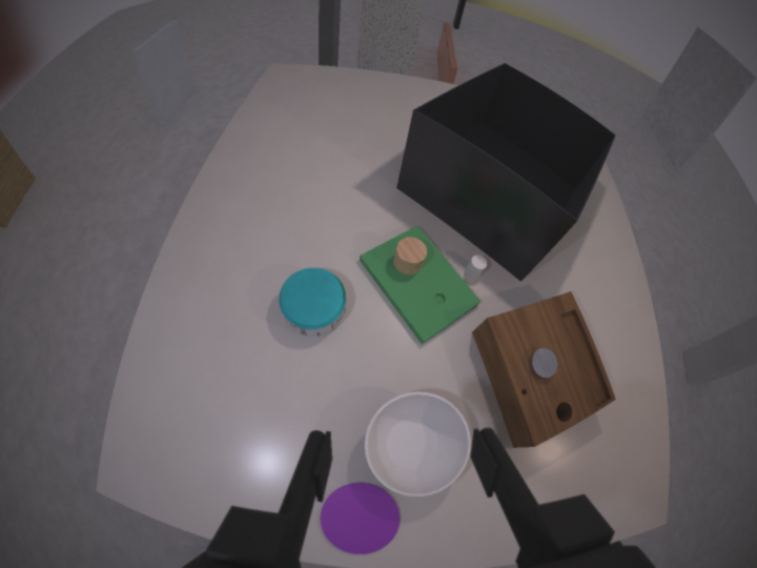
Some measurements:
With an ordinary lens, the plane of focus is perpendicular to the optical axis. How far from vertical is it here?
63°

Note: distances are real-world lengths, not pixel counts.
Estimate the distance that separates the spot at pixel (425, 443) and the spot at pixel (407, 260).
0.232 meters

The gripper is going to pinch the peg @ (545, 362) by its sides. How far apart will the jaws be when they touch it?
0.038 meters

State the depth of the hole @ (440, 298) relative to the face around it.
0.004 meters

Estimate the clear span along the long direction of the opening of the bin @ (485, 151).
0.303 meters

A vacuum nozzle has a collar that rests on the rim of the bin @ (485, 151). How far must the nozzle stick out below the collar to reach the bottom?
0.158 meters

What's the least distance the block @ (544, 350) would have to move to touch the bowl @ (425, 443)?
0.066 meters

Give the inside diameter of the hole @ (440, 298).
0.015 meters

